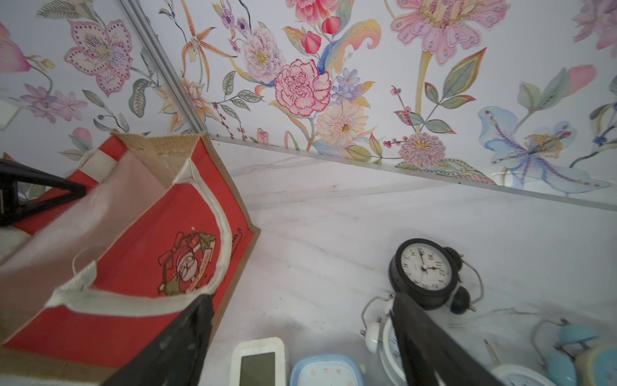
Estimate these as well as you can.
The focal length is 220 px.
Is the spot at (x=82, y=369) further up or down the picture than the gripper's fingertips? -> down
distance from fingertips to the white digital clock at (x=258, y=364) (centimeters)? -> ~24.5 cm
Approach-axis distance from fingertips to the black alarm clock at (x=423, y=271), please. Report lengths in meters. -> ~0.166 m
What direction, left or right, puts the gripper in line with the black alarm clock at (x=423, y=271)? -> right
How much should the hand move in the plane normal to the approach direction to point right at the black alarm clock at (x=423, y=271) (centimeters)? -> right 17.4 cm and down 15.5 cm
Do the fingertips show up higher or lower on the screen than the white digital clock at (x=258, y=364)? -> higher
